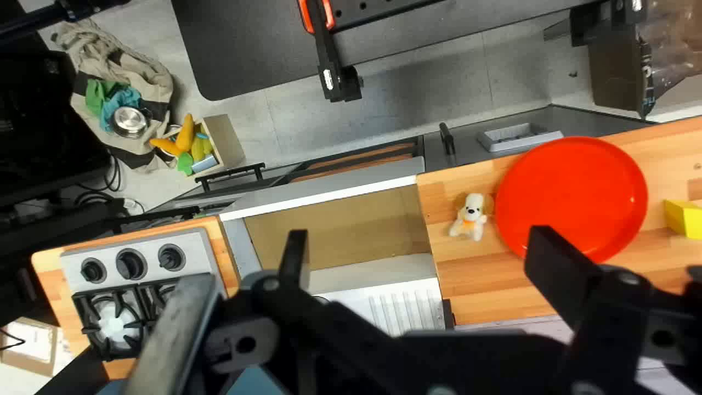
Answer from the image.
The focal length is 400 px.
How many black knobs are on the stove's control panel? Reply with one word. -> Three
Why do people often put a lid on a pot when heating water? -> A lid traps heat and steam, so the water boils sooner and uses less energy.
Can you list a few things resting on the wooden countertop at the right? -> Red-orange plate, small plush dog, yellow object
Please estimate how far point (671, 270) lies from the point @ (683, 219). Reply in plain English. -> About 0.087 metres.
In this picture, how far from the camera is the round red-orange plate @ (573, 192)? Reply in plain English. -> The depth is 0.547 metres.
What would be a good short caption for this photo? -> Robot over a toy-sized kitchen setup
